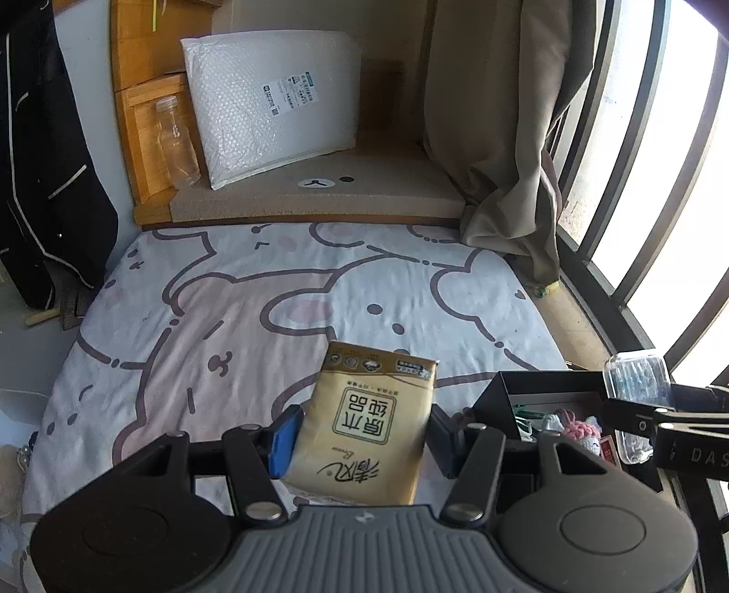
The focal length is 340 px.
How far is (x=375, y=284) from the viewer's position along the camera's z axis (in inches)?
19.51

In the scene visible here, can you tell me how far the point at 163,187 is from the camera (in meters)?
0.546

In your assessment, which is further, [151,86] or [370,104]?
[370,104]

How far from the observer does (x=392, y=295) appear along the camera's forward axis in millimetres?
482

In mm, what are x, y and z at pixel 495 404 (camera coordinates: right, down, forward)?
(132, 72, 320)

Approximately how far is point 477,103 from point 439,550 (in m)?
0.731

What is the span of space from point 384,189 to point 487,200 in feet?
0.689

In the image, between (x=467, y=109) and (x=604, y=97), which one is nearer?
(x=604, y=97)

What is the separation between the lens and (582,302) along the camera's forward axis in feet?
2.021

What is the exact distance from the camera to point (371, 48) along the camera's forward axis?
2.387 ft

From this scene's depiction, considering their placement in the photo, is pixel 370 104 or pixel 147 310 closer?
pixel 147 310

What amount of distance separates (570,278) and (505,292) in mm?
174

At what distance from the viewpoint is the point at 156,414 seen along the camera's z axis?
0.315m

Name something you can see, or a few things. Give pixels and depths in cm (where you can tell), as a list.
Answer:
- tan tissue pack (369, 424): 13.0 cm
- dark garment (41, 160)
- black box (538, 388): 35.3 cm
- tan mat (365, 183): 59.9 cm
- white bubble mailer (274, 101): 54.1 cm
- clear bottle (176, 142)

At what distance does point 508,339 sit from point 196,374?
41.0cm

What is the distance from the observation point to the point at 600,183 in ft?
1.619

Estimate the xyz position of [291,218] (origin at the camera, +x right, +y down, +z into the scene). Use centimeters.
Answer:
(-13.0, -20.5, 58.0)

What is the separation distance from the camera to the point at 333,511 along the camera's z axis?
6.1 centimetres
